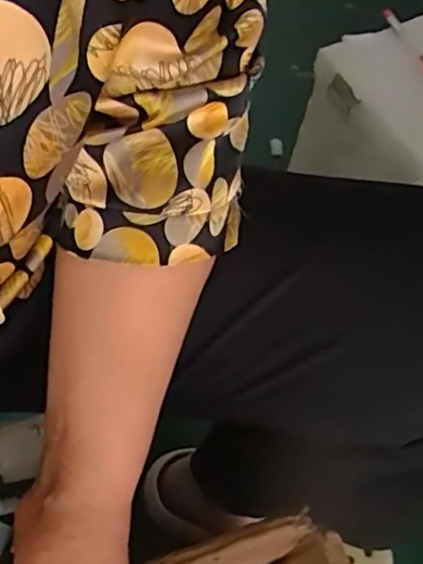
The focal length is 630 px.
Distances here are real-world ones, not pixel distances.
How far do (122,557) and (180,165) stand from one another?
0.194 metres

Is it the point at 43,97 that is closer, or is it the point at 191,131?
the point at 43,97

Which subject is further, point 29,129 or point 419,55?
point 419,55

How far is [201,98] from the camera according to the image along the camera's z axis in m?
0.297

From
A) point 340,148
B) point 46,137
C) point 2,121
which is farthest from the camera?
point 340,148

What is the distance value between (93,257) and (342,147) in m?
0.373

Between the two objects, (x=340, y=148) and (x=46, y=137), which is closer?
(x=46, y=137)

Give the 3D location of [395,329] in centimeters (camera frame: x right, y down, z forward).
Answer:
(11.8, 3.0, 41.3)

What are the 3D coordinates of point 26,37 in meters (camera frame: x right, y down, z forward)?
(-0.059, -0.078, 0.193)

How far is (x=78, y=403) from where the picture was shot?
0.317 metres

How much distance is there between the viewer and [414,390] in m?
0.409

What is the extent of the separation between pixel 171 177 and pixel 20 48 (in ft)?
0.409

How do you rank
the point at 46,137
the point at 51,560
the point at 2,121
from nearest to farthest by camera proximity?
the point at 2,121 < the point at 46,137 < the point at 51,560

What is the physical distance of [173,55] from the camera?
27.1 cm

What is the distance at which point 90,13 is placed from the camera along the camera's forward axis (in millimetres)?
217

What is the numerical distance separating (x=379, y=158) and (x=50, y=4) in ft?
1.415

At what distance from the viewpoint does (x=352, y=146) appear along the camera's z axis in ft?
1.982

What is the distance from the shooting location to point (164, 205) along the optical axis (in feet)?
1.023

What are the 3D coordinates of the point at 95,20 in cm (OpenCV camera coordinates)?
(-4.2, -9.5, 22.0)

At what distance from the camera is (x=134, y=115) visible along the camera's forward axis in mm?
310

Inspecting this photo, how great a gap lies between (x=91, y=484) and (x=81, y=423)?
2.9cm

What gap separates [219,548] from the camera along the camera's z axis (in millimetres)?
368
